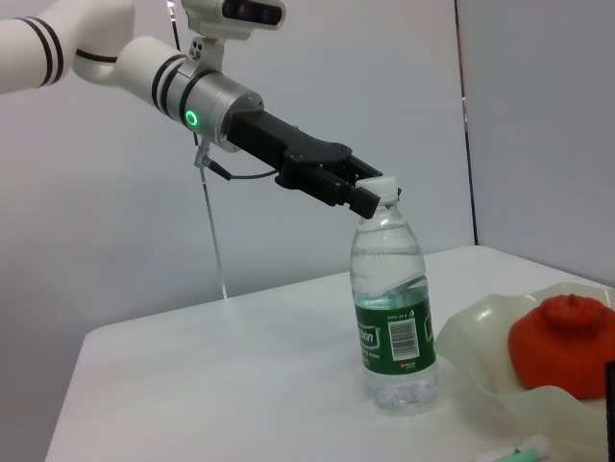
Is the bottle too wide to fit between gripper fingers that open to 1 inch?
Yes.

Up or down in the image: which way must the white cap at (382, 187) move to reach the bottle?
Down.

